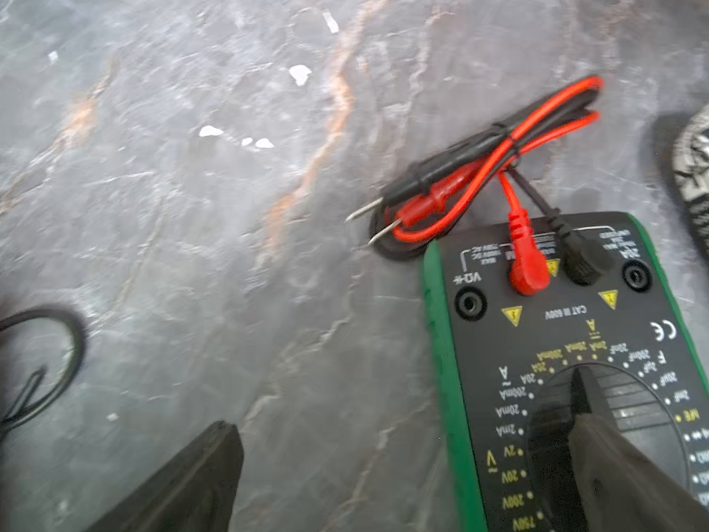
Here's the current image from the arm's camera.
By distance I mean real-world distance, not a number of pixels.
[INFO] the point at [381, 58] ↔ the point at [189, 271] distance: 4.6 in.
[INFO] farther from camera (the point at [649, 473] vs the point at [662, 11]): The point at [662, 11].
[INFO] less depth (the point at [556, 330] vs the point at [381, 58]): The point at [556, 330].
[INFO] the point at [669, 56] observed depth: 5.6 in.
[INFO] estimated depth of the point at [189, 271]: 5.5 in.
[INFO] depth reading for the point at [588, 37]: 5.9 in.
